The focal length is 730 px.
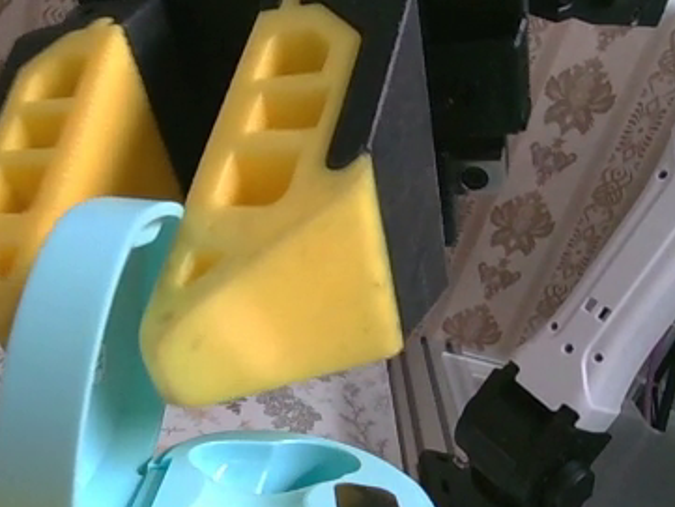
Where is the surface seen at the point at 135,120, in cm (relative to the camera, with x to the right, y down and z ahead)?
(-3.7, -2.4, 13.4)

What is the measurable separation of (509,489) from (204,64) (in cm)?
39.9

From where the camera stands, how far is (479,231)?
2.550 feet

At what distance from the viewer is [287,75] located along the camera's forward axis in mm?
118

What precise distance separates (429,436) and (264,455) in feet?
1.925

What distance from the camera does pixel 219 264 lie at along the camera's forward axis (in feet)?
0.307

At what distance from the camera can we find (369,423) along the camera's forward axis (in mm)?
650

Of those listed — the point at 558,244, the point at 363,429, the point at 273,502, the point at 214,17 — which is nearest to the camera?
the point at 273,502

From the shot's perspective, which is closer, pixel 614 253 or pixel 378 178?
pixel 378 178

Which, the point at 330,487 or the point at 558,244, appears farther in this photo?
the point at 558,244

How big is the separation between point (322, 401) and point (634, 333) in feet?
0.974

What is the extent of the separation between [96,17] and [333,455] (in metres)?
0.095

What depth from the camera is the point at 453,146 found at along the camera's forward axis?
161 mm

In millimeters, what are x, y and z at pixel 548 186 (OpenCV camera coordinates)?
(210, -66, 759)

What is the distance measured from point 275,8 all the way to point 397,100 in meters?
0.028

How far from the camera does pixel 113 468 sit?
0.082 metres

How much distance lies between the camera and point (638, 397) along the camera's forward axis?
0.829m

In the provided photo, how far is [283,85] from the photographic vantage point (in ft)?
0.358

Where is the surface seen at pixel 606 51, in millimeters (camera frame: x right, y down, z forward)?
(246, -184, 709)

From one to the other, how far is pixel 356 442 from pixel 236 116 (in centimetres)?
54.3

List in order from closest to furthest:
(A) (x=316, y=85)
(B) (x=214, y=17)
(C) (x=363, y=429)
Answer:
(A) (x=316, y=85), (B) (x=214, y=17), (C) (x=363, y=429)

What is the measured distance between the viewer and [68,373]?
0.197 ft

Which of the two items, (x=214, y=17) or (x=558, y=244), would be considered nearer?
(x=214, y=17)
